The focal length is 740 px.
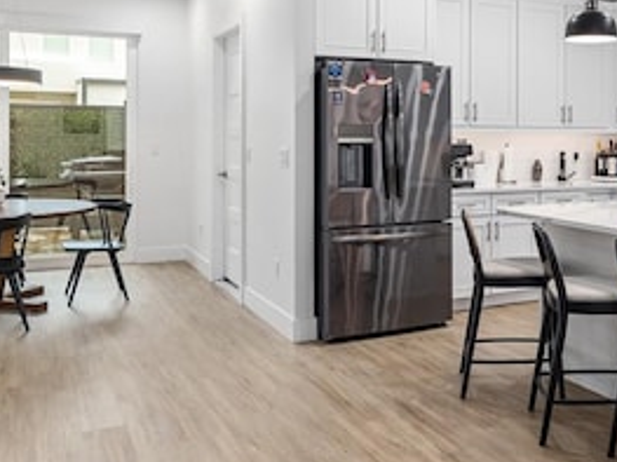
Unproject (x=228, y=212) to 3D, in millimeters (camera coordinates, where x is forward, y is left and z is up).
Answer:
(7013, 698, 202)

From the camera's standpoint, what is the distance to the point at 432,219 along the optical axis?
5263 mm

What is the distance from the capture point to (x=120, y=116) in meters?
8.17

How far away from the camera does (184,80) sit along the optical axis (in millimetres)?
8159

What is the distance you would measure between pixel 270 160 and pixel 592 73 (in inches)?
125

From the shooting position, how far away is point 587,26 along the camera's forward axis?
3.77m

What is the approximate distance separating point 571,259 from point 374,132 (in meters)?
1.64

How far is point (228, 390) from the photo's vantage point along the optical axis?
4.33 meters

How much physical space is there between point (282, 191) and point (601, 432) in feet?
8.72

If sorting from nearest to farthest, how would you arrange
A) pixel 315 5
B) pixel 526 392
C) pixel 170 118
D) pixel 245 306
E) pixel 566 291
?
pixel 566 291 < pixel 526 392 < pixel 315 5 < pixel 245 306 < pixel 170 118

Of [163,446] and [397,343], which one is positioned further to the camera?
[397,343]

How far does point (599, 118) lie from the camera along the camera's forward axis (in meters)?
6.48

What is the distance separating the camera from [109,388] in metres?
4.47

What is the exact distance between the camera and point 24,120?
7870mm

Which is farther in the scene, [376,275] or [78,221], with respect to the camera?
[78,221]

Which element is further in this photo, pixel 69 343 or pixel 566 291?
pixel 69 343

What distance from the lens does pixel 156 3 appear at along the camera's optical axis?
795 cm

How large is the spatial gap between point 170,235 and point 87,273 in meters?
0.94

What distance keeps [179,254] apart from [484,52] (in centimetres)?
412

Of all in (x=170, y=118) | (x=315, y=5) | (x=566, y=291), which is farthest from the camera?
(x=170, y=118)

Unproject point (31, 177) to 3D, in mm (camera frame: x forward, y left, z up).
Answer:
(7983, 2746, 598)

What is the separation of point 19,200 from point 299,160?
2.94 metres

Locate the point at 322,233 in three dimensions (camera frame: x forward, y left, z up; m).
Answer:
(5.03, -0.11, 0.00)
